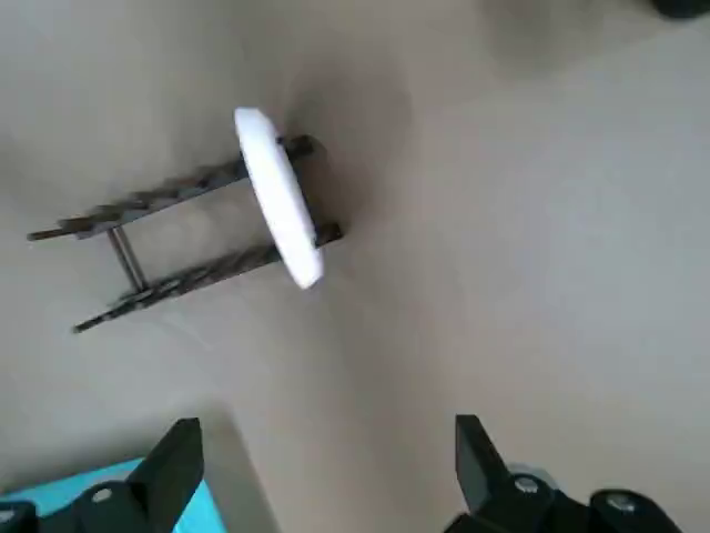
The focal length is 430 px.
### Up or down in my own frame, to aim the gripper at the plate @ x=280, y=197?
Up.

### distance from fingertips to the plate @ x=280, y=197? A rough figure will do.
23cm.

